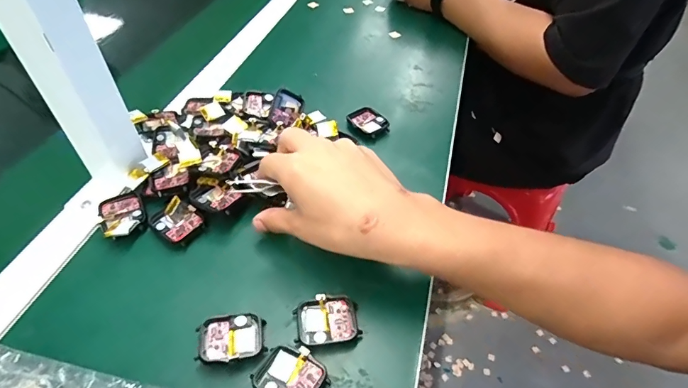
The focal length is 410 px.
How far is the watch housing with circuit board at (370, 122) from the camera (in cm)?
47.2
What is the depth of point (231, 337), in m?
0.289
